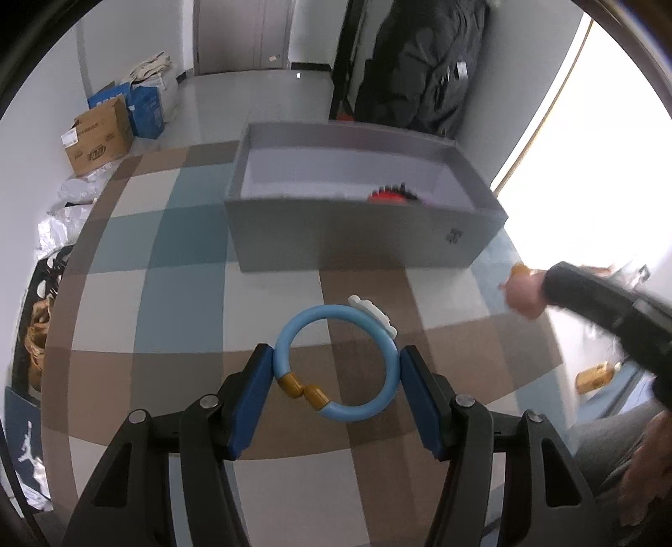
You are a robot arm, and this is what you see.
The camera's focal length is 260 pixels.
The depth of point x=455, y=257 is 7.2 inches.
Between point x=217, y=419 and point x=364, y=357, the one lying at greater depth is point x=364, y=357.
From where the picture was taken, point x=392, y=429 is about 4.8 inches away.
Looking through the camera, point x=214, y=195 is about 7.9 inches away.
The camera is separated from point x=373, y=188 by 9.0 inches.
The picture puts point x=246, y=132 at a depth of 6.2 inches.
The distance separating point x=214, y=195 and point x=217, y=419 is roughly 7.4 inches.
